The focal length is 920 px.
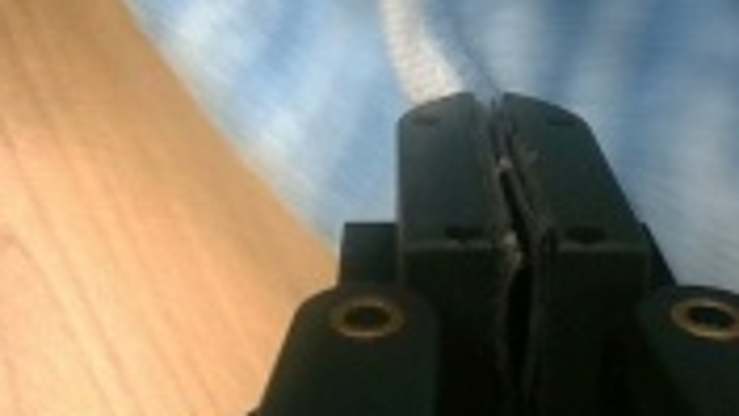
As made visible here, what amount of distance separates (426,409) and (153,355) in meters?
0.10

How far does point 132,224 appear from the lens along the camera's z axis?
0.16m

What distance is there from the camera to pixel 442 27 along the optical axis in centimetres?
14.8

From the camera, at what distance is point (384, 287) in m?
0.08

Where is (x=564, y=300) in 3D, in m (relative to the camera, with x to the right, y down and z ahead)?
(0.017, 0.008, 0.078)

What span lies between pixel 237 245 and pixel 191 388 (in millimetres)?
25

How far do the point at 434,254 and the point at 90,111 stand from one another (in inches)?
4.21

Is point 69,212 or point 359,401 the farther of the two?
point 69,212

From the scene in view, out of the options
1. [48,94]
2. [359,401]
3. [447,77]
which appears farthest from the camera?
[48,94]

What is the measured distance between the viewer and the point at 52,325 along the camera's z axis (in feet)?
0.51

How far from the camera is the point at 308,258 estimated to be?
15.6 centimetres

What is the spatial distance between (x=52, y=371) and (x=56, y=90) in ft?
0.17

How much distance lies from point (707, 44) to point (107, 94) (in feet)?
0.36

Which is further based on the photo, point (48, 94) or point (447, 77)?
point (48, 94)

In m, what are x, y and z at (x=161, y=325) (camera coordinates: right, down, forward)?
(-0.034, 0.019, 0.154)

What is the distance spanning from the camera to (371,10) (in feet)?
0.50

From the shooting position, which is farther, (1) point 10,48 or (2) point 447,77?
(1) point 10,48

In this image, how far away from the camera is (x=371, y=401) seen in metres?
0.07

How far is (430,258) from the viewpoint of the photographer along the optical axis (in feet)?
0.26

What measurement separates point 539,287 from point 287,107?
0.284 ft

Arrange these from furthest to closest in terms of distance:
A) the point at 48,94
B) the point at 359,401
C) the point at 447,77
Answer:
the point at 48,94
the point at 447,77
the point at 359,401

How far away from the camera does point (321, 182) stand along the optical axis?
0.505 feet

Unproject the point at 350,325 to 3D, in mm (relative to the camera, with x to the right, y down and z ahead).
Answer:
(-1, 9, 74)
